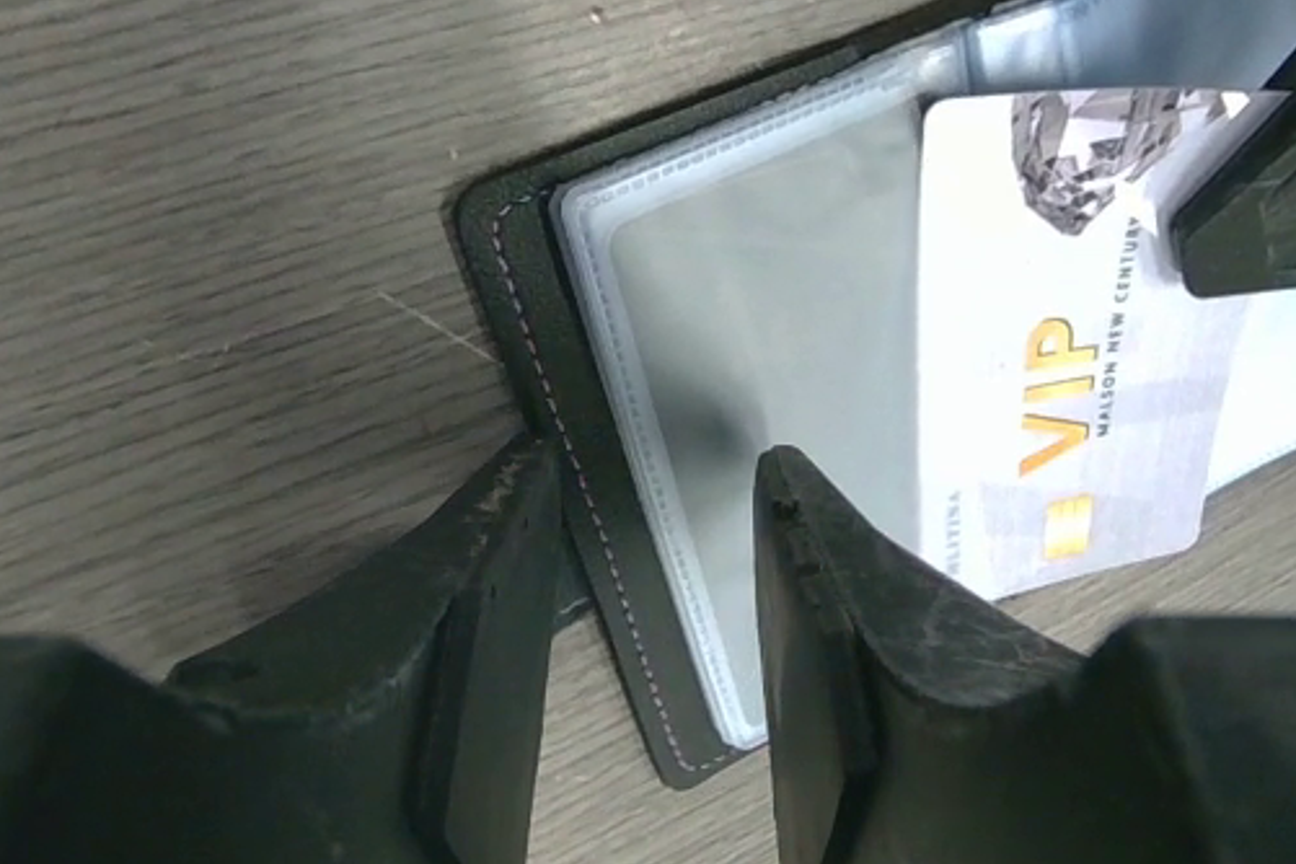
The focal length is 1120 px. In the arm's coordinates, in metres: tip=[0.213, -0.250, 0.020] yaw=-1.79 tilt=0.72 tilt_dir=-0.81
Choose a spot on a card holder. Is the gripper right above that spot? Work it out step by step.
Card holder: pixel (611, 223)
Spot straight below the gripper: (649, 460)
Gap right in the picture: about -0.005 m
Gap up in the picture: about 0.033 m
Picture right, in the arm's axes = (cos(yaw), sin(yaw)) = (cos(-1.79), sin(-1.79)) = (-0.217, -0.976)
Picture up, in the arm's axes = (-sin(yaw), cos(yaw)) = (0.976, -0.217)
Move = gap right * picture right + gap up * picture up = -0.005 * (-0.217, -0.976) + 0.033 * (0.976, -0.217) = (0.033, -0.002) m
New position = tip + move = (0.213, -0.250) + (0.033, -0.002) = (0.246, -0.252) m
Distance to move = sqrt(0.033^2 + (-0.002)^2) = 0.033 m
Lined up (within 0.02 m)? 0.033 >= 0.02, so no
